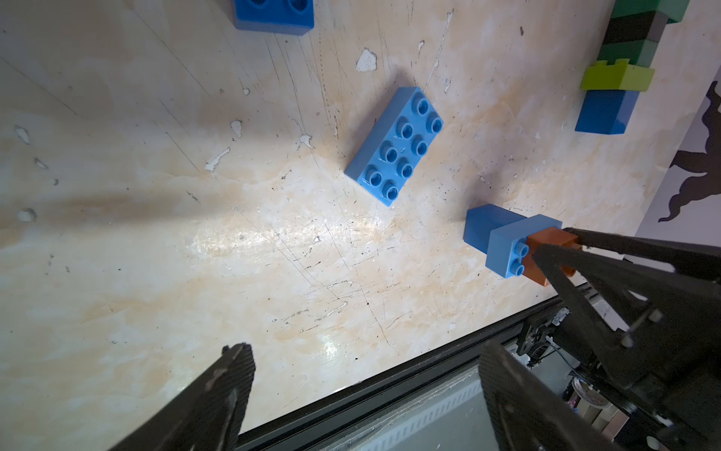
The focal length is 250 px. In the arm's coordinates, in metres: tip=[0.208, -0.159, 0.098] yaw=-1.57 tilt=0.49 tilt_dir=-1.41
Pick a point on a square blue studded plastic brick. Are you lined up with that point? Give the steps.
Square blue studded plastic brick: at (396, 144)
Spot straight below the gripper: (300, 249)
Gap right in the picture ≈ 0.059 m
Gap up in the picture ≈ 0.062 m
Picture right, in the arm's axes = (cos(yaw), sin(yaw)) = (cos(-1.57), sin(-1.57)) = (0.001, -1.000)
Picture up, in the arm's axes = (-sin(yaw), cos(yaw)) = (1.000, 0.001)
Move = gap right × picture right + gap up × picture up = 0.059 × (0.001, -1.000) + 0.062 × (1.000, 0.001) = (0.062, -0.059) m
New position = tip + move = (0.208, -0.159) + (0.062, -0.059) = (0.270, -0.218) m
Length of the move = √(0.062² + (-0.059)²) = 0.086 m
Lined up (within 0.02 m)? 0.086 ≥ 0.02, so no
